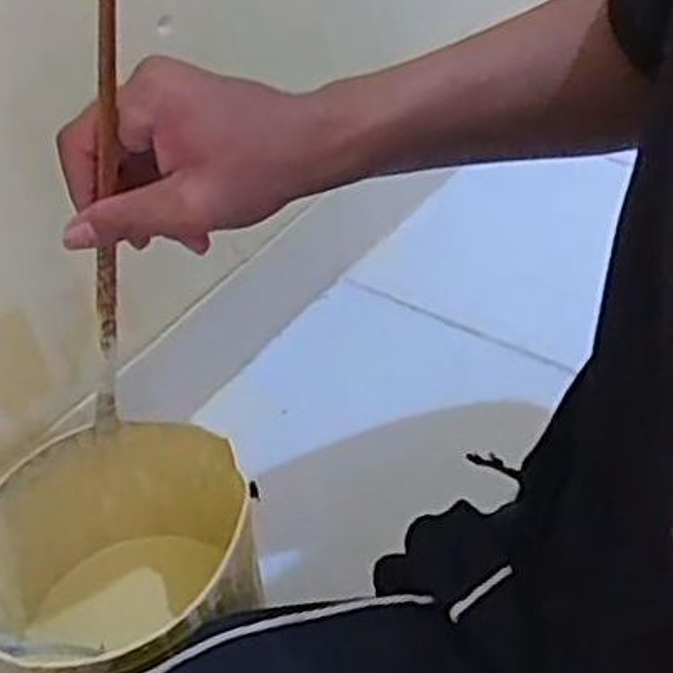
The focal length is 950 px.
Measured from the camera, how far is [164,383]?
842 mm

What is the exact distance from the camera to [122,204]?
1.359ft

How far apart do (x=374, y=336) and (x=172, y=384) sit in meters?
0.187

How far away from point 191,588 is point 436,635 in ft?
0.803

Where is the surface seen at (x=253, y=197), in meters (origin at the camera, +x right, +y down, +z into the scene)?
(-0.038, -0.062, 0.418)

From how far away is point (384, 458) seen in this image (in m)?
0.714

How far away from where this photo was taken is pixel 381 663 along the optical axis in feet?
1.348

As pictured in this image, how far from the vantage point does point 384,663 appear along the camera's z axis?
41.0cm

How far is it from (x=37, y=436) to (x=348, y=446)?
231 mm

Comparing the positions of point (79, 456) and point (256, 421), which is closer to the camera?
point (79, 456)

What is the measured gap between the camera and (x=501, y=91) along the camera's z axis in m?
0.445

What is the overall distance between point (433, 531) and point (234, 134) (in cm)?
21.2

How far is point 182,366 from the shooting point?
84.9 cm

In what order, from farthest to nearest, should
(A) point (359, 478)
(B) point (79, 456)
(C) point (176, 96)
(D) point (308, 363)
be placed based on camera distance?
(D) point (308, 363), (A) point (359, 478), (B) point (79, 456), (C) point (176, 96)

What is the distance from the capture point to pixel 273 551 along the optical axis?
0.664 meters

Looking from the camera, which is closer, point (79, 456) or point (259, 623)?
point (259, 623)

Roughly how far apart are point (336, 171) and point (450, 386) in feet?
1.168

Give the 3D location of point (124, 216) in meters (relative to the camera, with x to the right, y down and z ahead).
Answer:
(-0.095, -0.054, 0.416)

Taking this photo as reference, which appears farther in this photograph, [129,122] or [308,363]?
[308,363]

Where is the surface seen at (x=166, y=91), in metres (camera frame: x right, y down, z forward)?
(-0.072, -0.103, 0.388)

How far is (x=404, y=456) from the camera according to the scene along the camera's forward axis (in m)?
0.714

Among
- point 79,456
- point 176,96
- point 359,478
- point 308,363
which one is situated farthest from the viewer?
point 308,363

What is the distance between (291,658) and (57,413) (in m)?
0.279
